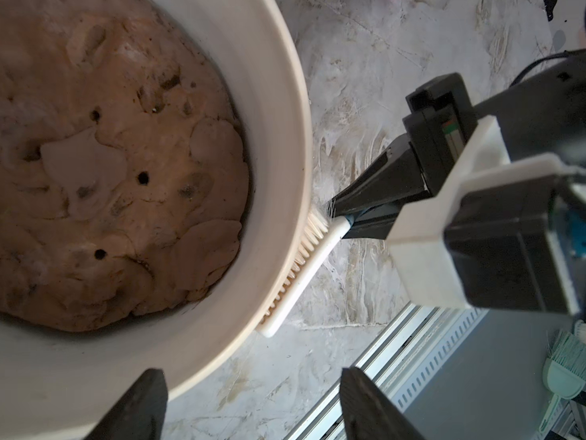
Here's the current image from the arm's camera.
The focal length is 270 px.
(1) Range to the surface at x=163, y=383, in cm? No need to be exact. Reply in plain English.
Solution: The surface at x=163, y=383 lies at roughly 8 centimetres from the camera.
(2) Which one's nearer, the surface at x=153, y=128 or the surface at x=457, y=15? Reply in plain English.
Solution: Between the surface at x=153, y=128 and the surface at x=457, y=15, the one that comes first in depth is the surface at x=153, y=128.
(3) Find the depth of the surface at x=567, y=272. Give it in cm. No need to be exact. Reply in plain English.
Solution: Measured from the camera, the surface at x=567, y=272 is 8 centimetres away.
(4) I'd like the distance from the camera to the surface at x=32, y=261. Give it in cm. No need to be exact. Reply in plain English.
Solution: The surface at x=32, y=261 sits 13 centimetres from the camera.
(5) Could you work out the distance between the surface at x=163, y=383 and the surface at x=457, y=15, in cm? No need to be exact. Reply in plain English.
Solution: The 3D distance between the surface at x=163, y=383 and the surface at x=457, y=15 comes to 57 centimetres.
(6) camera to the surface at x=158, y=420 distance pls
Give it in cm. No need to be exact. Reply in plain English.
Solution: Measured from the camera, the surface at x=158, y=420 is 8 centimetres away.
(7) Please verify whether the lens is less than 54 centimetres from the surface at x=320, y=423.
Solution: yes
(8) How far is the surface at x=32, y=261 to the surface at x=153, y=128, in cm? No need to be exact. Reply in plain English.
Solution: The direct distance between the surface at x=32, y=261 and the surface at x=153, y=128 works out to 10 centimetres.
